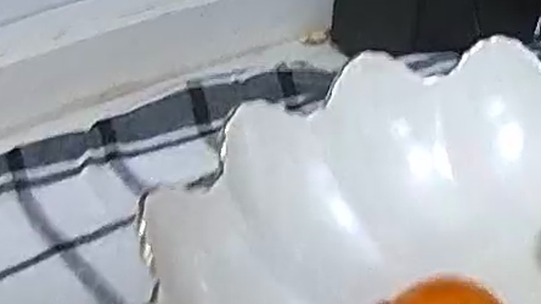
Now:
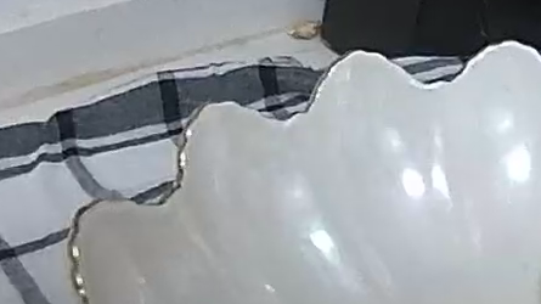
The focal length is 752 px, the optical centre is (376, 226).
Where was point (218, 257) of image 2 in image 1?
[257, 232]
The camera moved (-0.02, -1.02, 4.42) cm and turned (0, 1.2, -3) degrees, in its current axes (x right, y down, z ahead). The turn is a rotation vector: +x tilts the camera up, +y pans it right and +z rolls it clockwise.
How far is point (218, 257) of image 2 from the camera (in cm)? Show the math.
Match in image 1: (257, 232)
Lens distortion: small
Without the rotation = (257, 232) rotated by (0, -1.2, 3) degrees = (241, 225)
Shift in y = 225 - 257 = -32 px
Pixels from centre = 225 - 226 = -1 px
Depth = (focal length × move down - pixels from centre × move ahead) / shift = (752 × (-1.02) - (-1) × 4.42) / (-32) = (-767.04 - (-4.42)) / (-32) = -762.62 / (-32) = 23.8 cm
